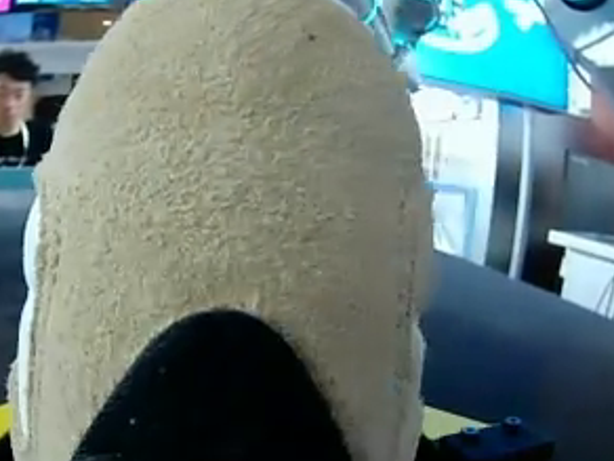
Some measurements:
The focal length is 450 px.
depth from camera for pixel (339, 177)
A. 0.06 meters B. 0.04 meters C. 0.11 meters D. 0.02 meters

A

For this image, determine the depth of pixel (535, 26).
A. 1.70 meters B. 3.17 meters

A

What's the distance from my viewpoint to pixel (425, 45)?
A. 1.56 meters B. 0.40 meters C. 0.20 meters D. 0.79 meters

A

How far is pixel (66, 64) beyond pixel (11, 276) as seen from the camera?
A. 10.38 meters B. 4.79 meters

B

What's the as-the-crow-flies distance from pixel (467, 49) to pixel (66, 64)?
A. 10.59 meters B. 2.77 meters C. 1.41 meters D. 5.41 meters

D

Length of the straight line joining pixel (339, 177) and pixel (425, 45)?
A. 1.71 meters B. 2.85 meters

A

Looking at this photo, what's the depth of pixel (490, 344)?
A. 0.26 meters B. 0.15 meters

A

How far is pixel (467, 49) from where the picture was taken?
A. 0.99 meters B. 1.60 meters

B

